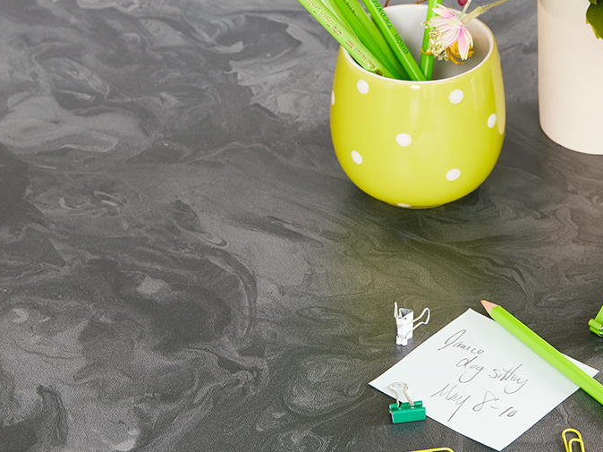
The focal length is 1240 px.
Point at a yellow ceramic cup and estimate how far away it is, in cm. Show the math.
Location: (420, 121)
Edges: (347, 174), (499, 62)
Span in the image = √((499 - 347)² + (174 - 62)²) = 189 px
Actual span ≈ 9.9 cm
Distance = focal length × actual span / span in the image = 1240 × 9.9 / 189 = 65.0 cm
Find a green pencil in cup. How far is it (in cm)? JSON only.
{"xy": [329, 21], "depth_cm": 61.3}
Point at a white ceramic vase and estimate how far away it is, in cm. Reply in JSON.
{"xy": [590, 82], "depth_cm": 69.1}
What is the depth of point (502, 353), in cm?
60.5
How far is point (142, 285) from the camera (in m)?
0.66
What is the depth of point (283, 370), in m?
0.61
